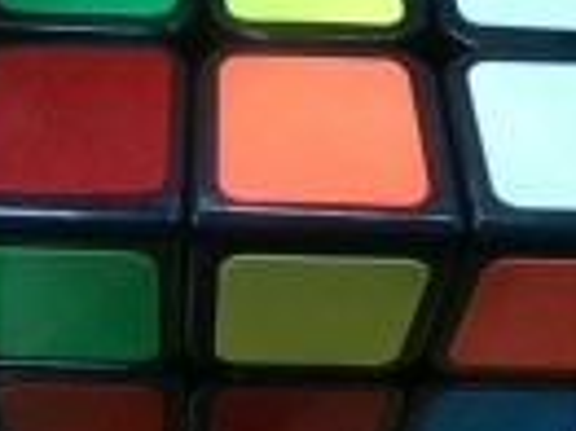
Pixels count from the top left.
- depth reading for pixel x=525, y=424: 8.5 cm
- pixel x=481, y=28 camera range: 7.5 cm
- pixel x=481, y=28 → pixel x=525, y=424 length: 3.4 cm
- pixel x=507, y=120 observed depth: 7.0 cm
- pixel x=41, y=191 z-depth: 6.3 cm
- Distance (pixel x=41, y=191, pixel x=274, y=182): 1.6 cm
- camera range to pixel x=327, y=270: 6.7 cm
